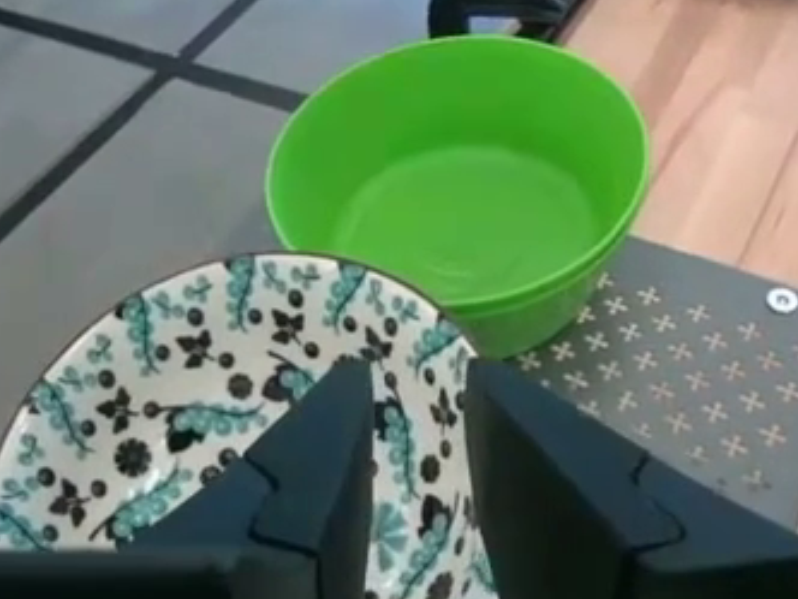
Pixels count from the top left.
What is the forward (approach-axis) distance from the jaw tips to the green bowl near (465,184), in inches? About 7.6 in.
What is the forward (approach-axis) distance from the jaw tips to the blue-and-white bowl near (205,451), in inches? About 3.5 in.
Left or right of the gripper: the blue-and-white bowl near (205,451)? Left.
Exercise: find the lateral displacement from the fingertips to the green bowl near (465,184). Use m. Right by 0.032 m.
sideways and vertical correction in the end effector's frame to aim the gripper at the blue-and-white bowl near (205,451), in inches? Left by 2.0 in, then down by 2.6 in.
